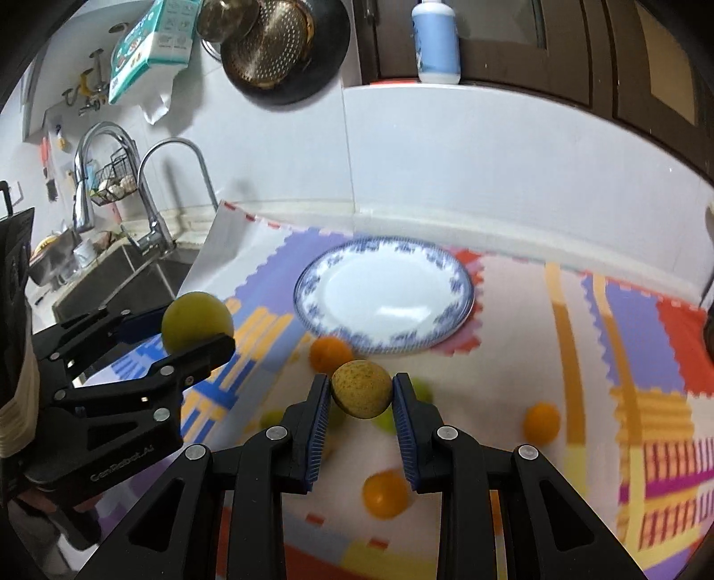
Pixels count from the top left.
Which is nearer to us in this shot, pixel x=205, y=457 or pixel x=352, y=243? Pixel x=205, y=457
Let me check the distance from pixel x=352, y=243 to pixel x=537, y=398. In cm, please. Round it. 32 cm
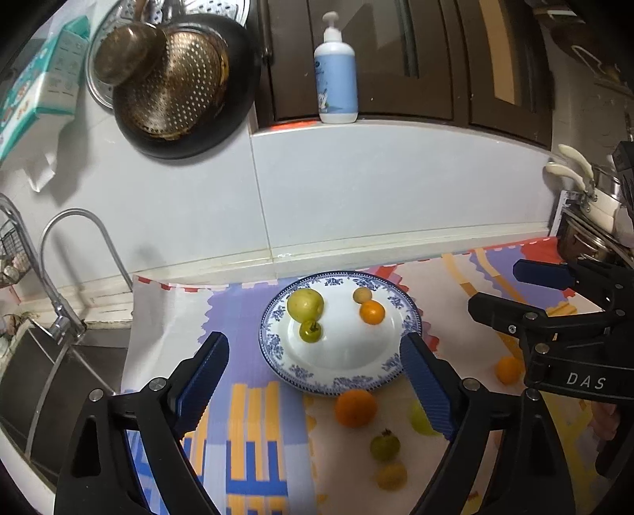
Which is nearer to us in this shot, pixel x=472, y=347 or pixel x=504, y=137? Pixel x=472, y=347
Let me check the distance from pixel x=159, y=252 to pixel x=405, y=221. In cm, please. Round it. 44 cm
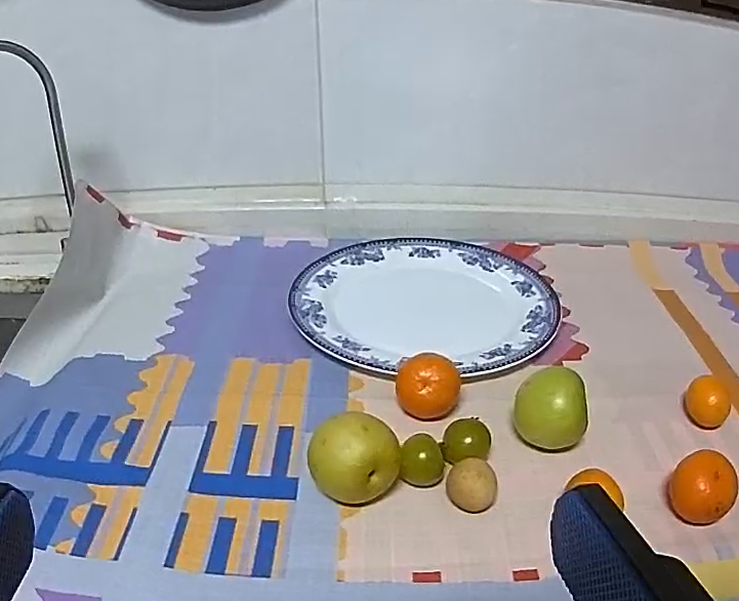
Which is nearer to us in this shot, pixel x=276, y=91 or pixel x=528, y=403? Pixel x=528, y=403
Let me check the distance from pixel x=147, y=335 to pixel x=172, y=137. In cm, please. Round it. 21 cm
